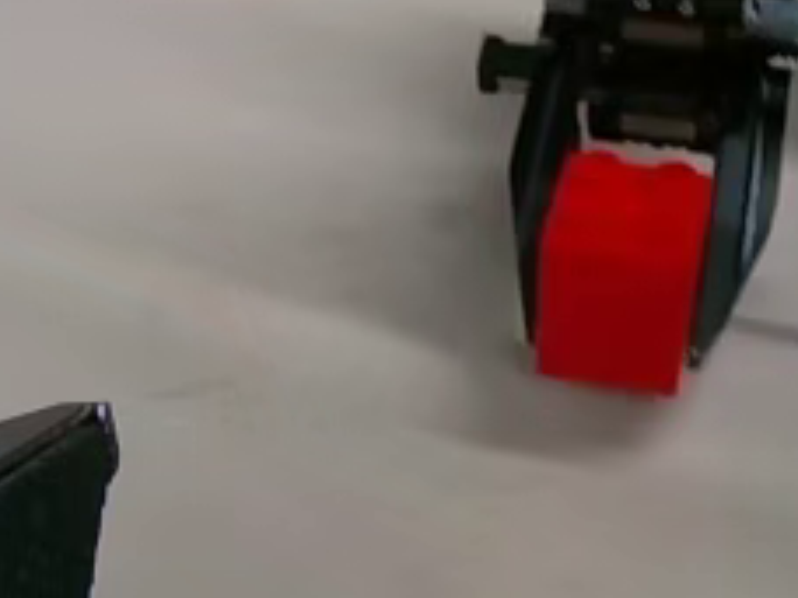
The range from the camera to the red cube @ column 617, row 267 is 273 millimeters.
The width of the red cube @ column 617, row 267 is 31 millimeters.
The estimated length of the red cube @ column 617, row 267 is 48 millimeters.
